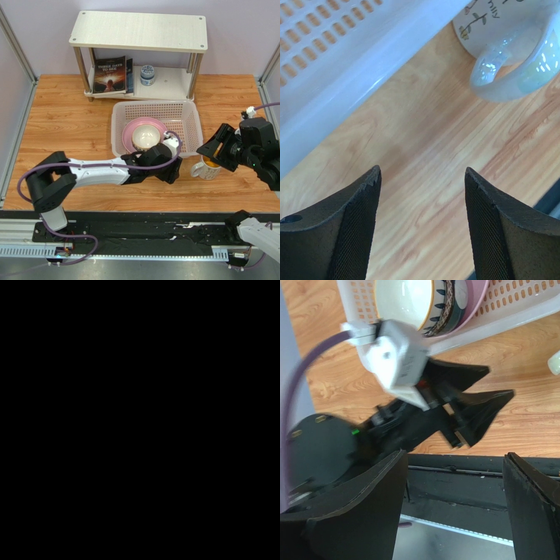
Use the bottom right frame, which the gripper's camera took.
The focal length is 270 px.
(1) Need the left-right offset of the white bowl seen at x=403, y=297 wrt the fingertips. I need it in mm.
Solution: 68 to the left
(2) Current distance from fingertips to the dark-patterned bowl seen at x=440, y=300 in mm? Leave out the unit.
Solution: 251
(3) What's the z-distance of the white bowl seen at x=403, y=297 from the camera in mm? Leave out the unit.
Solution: 363
